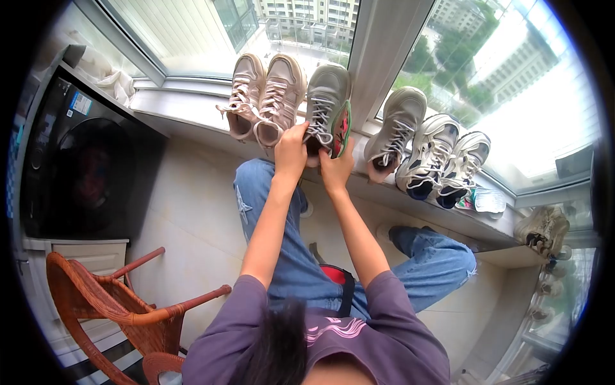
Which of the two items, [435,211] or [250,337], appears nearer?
[250,337]

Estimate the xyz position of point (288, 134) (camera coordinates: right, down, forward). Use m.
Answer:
(-0.034, -0.103, 0.363)

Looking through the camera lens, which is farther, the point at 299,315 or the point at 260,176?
the point at 260,176

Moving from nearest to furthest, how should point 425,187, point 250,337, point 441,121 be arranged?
point 250,337, point 441,121, point 425,187

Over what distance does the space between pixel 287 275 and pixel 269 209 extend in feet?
0.638

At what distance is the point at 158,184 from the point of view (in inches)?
34.62

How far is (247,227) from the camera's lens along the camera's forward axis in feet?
1.349

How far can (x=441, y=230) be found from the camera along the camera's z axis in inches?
30.48

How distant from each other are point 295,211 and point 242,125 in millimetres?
269

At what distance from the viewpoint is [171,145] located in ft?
2.914

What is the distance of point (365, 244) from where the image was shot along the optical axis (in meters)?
0.347

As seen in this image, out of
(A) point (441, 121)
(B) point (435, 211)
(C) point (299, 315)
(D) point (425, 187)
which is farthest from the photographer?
(B) point (435, 211)

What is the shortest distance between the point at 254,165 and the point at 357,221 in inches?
9.58

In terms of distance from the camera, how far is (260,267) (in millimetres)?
328

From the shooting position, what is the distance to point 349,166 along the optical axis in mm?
391

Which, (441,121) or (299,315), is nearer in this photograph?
(299,315)

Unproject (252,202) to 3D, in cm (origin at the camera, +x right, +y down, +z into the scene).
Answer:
(-11.0, 3.0, 39.8)

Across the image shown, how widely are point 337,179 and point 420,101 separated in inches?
9.34

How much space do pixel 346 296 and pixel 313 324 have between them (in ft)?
0.483

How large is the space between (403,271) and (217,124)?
2.308ft

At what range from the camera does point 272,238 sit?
0.346 m

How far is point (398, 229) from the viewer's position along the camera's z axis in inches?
26.35

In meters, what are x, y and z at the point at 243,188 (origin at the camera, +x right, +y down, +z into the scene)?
(-0.130, 0.000, 0.397)
